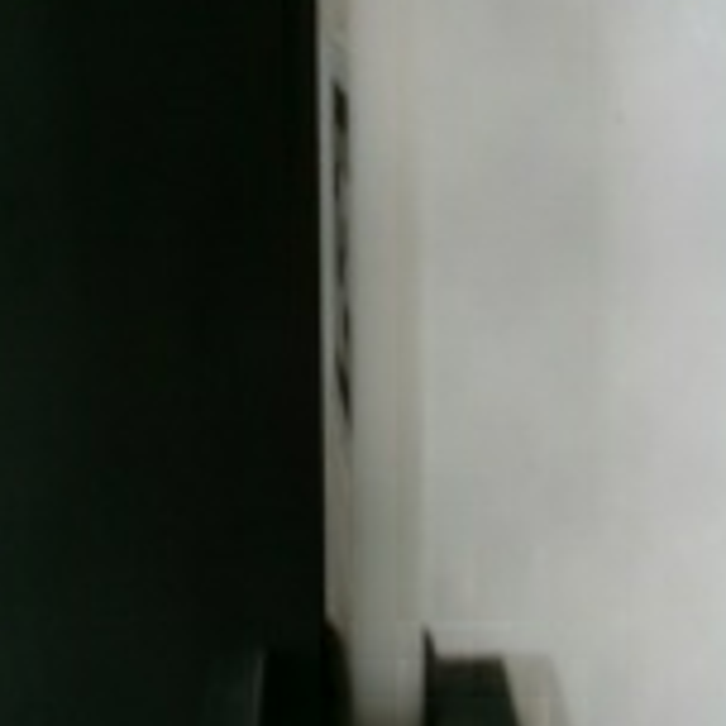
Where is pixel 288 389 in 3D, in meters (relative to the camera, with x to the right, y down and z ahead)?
(-0.012, 0.002, 0.120)

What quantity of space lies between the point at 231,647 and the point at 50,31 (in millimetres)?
61

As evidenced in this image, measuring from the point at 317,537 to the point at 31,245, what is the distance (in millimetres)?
51

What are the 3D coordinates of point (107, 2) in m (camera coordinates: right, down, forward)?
(-0.038, -0.030, 0.109)

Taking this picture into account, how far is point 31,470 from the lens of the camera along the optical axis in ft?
0.377

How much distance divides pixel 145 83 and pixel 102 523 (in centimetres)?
3.9

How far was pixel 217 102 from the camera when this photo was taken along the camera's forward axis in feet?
0.371

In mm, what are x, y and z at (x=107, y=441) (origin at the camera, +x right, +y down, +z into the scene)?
(-40, 7, 116)

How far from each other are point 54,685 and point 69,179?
4.5 centimetres

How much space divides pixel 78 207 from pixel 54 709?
4.5cm

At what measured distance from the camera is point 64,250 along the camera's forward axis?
0.112 m

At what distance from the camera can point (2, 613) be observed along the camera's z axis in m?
0.117

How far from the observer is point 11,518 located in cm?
11.5

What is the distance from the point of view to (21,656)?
0.386 feet

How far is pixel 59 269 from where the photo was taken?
0.368ft

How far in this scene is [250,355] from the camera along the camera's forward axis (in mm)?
118

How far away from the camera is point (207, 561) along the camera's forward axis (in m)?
0.121
